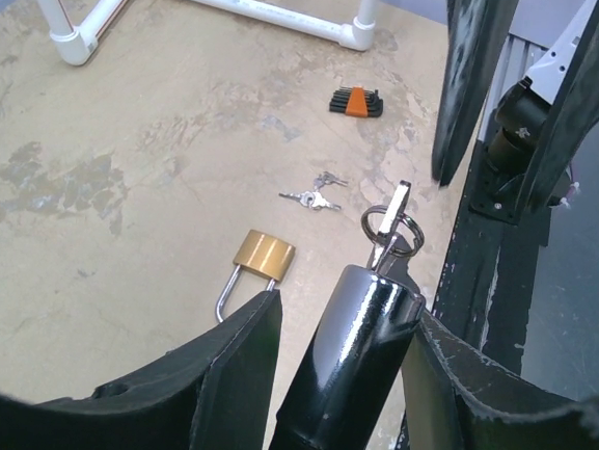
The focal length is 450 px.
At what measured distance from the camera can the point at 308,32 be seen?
2.331 ft

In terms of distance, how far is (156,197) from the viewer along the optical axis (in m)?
0.558

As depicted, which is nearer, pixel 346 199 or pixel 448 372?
pixel 448 372

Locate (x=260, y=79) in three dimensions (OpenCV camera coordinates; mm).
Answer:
(-55, -211, 666)

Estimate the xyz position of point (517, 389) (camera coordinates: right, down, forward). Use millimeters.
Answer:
(36, 27, 69)

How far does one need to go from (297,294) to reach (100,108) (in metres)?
0.361

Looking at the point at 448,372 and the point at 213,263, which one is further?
the point at 213,263

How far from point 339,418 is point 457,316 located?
17.45 inches

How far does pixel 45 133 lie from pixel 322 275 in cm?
38.6

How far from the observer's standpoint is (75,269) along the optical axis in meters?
0.510

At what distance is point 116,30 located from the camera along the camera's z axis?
27.40 inches

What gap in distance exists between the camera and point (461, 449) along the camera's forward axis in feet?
0.196

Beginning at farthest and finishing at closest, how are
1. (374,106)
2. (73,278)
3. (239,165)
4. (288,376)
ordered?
(374,106)
(239,165)
(73,278)
(288,376)

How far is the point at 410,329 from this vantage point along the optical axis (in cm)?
11.1

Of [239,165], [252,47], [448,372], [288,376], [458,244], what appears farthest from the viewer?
[252,47]

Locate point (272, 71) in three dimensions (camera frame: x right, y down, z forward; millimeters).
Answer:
(-38, -228, 676)

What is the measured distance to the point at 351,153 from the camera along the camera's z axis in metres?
0.609

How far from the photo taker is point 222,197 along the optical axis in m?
0.563

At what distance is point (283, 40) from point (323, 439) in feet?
2.316

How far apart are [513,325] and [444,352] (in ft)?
1.516

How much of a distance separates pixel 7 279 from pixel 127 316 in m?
0.129

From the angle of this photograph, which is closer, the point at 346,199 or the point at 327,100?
the point at 346,199

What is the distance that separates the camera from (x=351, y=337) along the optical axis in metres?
0.096
